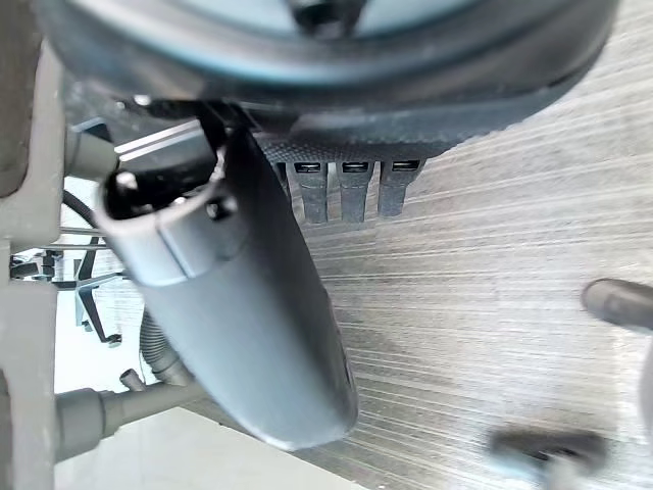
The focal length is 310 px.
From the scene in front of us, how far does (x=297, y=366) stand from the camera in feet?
0.223

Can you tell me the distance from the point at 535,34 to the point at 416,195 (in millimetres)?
663

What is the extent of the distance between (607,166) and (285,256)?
0.646 metres

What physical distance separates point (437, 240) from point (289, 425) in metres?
0.627

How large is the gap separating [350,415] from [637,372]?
618 mm

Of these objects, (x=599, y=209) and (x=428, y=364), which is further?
(x=428, y=364)

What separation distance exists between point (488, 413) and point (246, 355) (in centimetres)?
68.1

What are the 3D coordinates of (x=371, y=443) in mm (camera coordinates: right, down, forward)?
(93, 445, 717)

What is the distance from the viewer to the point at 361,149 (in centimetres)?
8.2

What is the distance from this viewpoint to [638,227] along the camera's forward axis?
47.4cm

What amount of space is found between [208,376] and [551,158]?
2.153 feet

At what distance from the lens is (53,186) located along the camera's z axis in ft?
0.807

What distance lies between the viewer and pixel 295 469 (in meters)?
0.751

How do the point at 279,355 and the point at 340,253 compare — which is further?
the point at 340,253

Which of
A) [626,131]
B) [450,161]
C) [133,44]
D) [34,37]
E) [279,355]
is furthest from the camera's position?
[450,161]

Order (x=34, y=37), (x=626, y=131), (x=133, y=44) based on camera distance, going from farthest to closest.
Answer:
(x=626, y=131)
(x=34, y=37)
(x=133, y=44)

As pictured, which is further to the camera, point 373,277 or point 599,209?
point 373,277

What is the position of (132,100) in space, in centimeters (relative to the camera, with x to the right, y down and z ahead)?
(-3.1, -2.3, 4.8)

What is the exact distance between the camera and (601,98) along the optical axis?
1.645ft

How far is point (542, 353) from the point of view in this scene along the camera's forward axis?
1.786 feet

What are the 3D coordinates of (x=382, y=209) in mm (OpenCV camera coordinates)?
(26, -22, 162)

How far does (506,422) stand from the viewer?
57.3cm

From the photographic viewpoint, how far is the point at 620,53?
1.593ft
